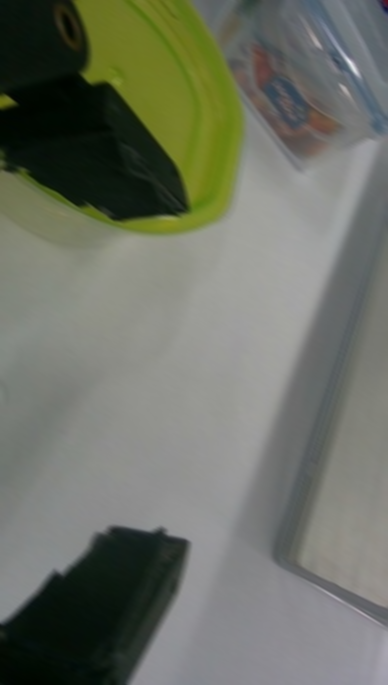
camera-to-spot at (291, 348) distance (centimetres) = 24
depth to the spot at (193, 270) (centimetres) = 20
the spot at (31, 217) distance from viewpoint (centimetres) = 15
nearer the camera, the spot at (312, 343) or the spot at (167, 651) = spot at (167, 651)
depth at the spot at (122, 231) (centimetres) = 18
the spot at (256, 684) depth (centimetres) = 19
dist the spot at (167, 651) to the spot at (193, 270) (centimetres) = 19
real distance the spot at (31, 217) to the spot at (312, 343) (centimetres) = 20
